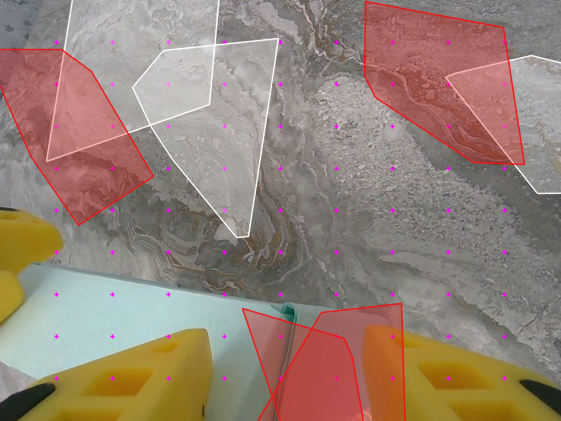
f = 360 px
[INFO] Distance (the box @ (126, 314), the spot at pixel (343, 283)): 116 millimetres.
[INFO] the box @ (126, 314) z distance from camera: 123 millimetres.
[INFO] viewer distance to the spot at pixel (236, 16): 313 millimetres.
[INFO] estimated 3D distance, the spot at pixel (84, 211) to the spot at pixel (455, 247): 330 millimetres.
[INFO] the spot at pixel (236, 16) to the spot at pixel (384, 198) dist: 221 millimetres.
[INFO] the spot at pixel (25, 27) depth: 617 millimetres.
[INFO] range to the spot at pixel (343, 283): 199 millimetres.
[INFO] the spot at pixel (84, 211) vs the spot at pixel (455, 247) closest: The spot at pixel (455, 247).
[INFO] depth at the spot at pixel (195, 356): 81 millimetres.
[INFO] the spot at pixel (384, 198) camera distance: 201 millimetres.
